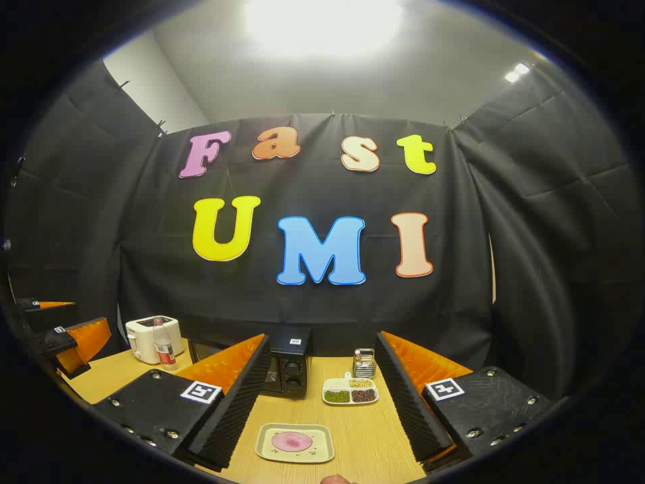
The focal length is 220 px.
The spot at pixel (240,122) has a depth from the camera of 109.1 centimeters.
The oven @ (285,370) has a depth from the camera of 45.7 centimeters.
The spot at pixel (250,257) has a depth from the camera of 90.0 centimeters.
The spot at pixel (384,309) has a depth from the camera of 85.6 centimeters.
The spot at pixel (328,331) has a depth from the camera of 82.1 centimeters.
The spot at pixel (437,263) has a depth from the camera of 92.7 centimeters.
